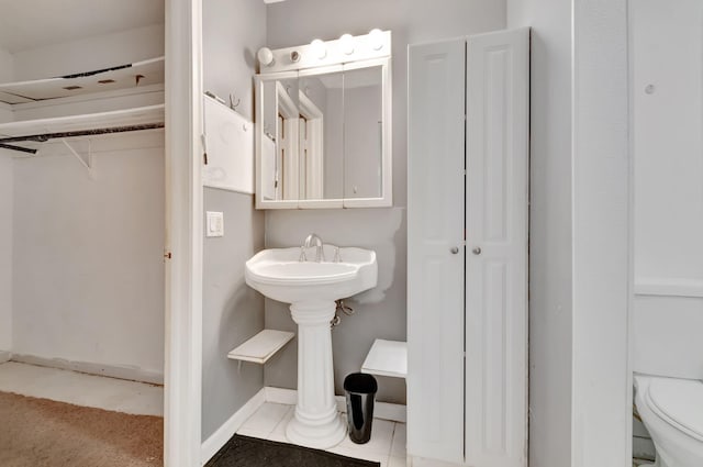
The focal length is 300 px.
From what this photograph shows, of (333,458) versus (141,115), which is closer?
(333,458)

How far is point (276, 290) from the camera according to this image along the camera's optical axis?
1.31 metres

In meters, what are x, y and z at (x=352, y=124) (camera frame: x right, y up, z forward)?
(0.00, 0.63, 1.75)

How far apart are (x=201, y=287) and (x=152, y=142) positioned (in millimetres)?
1301

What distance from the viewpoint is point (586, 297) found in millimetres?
829

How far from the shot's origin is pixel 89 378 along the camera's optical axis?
84.9 inches

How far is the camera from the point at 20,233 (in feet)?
7.73

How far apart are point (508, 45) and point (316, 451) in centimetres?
195

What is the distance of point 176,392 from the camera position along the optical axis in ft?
4.19

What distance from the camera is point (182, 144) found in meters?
1.29

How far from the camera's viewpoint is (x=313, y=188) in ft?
5.87

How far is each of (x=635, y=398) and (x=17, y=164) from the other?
4058 millimetres

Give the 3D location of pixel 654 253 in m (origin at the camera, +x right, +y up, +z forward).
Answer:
(1.28, -0.08, 1.28)

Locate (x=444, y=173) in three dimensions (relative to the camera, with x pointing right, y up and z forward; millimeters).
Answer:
(386, 251, 1258)

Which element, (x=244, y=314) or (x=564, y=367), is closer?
(x=564, y=367)

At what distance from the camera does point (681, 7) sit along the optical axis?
1.25 meters

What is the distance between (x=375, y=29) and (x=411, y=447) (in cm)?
213

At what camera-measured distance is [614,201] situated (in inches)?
31.9

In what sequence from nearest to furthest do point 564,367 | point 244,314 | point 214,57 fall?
point 564,367, point 214,57, point 244,314

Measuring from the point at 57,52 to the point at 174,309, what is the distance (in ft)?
7.57

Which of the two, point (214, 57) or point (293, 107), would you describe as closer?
point (214, 57)

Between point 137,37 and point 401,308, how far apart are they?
2465mm

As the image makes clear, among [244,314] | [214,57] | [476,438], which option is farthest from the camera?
[244,314]
